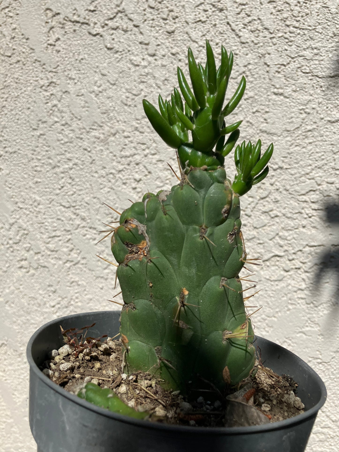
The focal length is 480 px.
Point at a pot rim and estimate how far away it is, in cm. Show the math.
Location: (171, 427)
Opposite edges: (30, 369), (315, 414)
Size in pixels = √((315 − 30)² + (414 − 369)²) = 289 px
Actual size ≈ 13.3 cm
Distance = focal length × actual size / size in pixels = 480 × 13.3 / 289 = 22.1 cm
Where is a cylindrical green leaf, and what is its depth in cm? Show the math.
Location: (196, 80)
Opposite edges: (188, 47), (203, 108)
Size in pixels = √((203 − 188)² + (108 − 47)²) = 63 px
Actual size ≈ 3.3 cm
Distance = focal length × actual size / size in pixels = 480 × 3.3 / 63 = 25.1 cm
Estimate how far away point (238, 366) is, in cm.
26.6
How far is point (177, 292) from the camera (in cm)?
26.3
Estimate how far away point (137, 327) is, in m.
0.268
